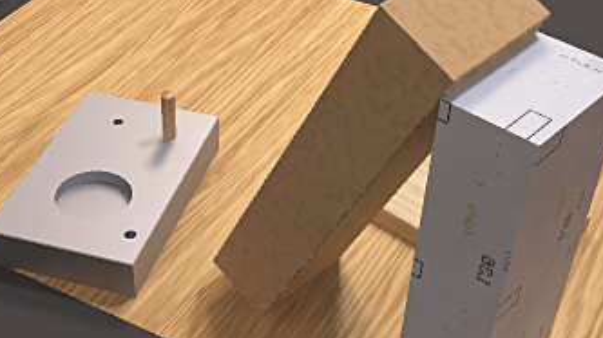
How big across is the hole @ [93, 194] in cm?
About 3.2 centimeters
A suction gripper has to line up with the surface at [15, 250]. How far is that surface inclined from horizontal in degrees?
About 90°
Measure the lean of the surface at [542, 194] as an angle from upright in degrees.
About 0°
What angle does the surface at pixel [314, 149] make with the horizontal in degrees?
About 90°
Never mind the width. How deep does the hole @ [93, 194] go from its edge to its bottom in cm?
About 0.6 centimeters
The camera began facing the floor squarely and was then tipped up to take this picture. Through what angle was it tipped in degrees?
About 52°
